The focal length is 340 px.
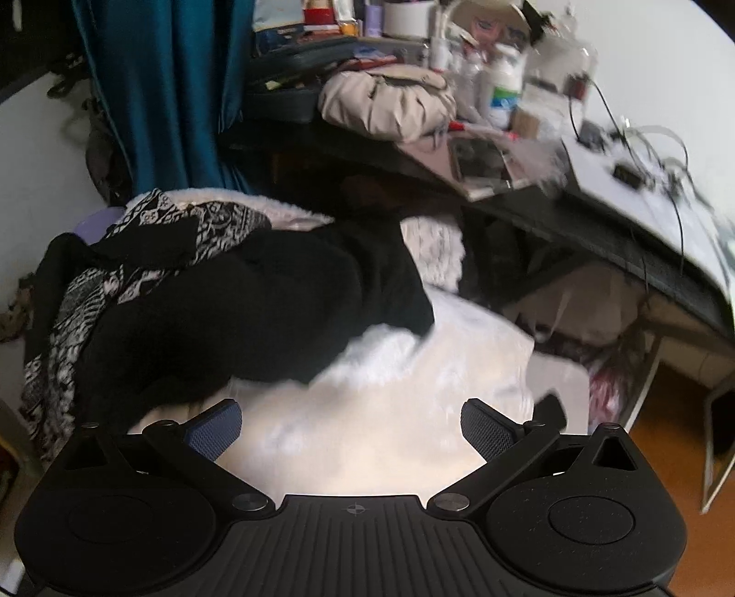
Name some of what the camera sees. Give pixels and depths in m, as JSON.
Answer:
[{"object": "white garment", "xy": [391, 413], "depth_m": 0.293}, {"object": "desk clutter", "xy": [500, 92], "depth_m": 0.532}]

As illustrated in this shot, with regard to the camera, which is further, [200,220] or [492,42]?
[492,42]

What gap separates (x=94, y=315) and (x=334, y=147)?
42.4cm

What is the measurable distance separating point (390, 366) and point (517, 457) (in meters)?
0.251

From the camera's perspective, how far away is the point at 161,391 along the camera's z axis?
0.818 feet

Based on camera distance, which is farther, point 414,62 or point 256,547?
point 414,62

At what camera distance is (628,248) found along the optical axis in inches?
14.56

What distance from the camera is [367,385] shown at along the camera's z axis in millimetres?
293

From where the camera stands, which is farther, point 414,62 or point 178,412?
point 414,62

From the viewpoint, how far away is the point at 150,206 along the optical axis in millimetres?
428

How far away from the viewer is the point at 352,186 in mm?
882

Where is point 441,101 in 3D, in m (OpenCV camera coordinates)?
(0.152, -0.366, 0.483)

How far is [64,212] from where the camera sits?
136.2cm

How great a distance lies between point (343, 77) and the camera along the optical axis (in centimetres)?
48.3

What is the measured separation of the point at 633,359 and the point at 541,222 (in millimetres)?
757

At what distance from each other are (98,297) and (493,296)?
2.025 feet

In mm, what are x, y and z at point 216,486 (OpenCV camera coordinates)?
(-28, 34, 61)

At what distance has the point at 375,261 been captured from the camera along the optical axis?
0.385m
